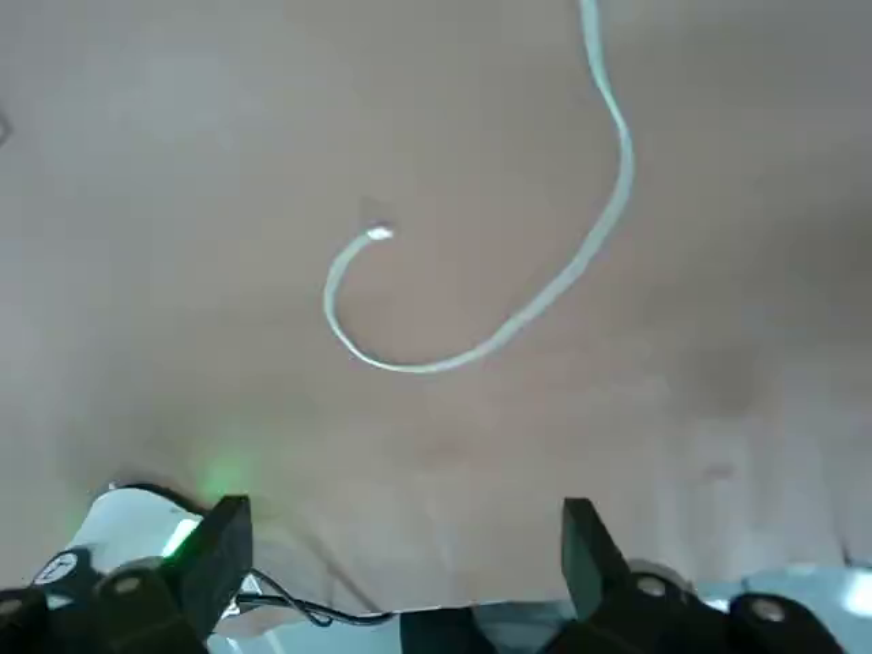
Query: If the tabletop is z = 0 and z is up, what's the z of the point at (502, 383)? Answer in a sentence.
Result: It's 0.0 centimetres up.
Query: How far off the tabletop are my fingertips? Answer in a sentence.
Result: The drop is 36.0 centimetres.
